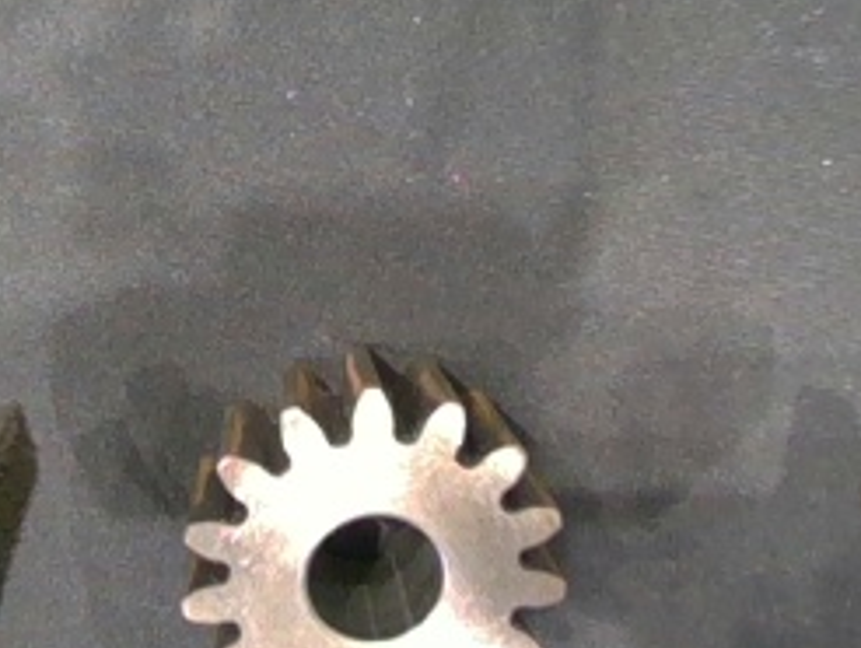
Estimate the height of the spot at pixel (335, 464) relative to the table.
24 millimeters.

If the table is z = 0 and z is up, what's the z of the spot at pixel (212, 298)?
0 millimeters.

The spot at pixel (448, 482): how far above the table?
24 millimeters.

